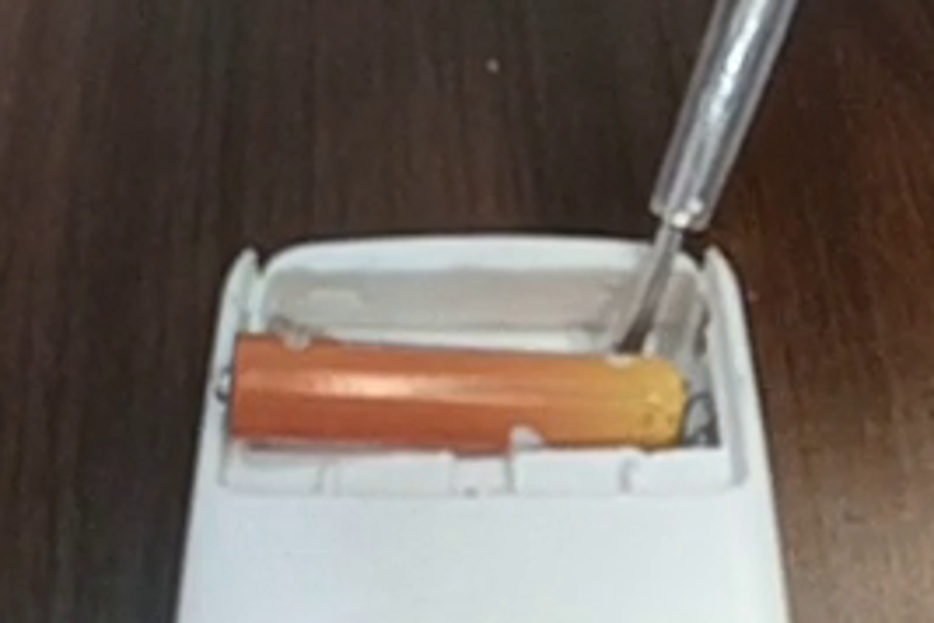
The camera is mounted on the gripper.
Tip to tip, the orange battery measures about 4.2 cm.
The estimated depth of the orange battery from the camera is 10.5 cm.
